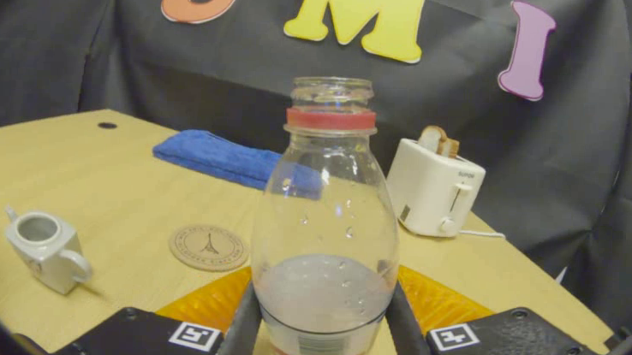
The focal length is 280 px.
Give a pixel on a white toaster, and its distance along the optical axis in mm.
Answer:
[434, 195], 439 mm

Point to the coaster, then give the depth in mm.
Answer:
(209,246), 298 mm

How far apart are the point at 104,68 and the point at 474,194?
1.28m

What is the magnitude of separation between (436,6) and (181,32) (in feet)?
2.47

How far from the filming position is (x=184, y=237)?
0.30 meters

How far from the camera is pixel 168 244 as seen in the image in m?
0.27

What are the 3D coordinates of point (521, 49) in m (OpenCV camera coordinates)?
(0.515, -0.343, 0.475)

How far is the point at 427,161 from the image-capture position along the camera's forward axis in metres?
0.45

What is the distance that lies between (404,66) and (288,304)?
0.65 metres

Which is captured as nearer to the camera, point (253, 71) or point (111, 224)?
point (111, 224)

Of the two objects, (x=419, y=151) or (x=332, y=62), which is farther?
(x=332, y=62)

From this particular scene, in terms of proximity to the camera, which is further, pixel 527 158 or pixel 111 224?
pixel 527 158

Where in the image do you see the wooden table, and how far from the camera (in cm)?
[119, 188], 33.6 cm

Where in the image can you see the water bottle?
[324, 230]

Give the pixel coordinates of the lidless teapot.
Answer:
[43, 248]

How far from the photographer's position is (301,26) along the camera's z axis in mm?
613

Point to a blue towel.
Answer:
(218,156)

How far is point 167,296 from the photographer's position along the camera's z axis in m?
0.20

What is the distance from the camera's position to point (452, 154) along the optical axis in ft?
1.63

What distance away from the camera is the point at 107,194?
310mm

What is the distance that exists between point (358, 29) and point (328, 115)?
64.7cm

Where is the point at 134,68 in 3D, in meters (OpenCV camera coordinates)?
(-0.633, -0.399, 0.729)

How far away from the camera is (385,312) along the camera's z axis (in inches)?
4.24
